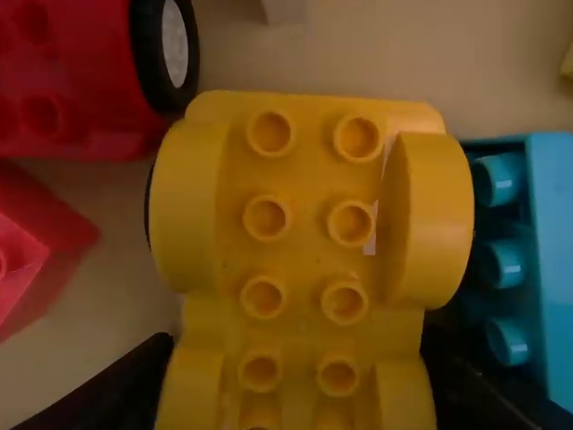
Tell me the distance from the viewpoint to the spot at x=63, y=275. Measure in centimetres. 9.8
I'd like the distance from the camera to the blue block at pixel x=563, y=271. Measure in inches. 2.5
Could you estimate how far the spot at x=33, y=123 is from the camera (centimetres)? 7.4
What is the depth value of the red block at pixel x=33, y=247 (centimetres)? 8.2
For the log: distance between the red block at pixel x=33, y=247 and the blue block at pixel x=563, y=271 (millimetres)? 108
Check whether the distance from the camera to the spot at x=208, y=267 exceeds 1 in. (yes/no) yes
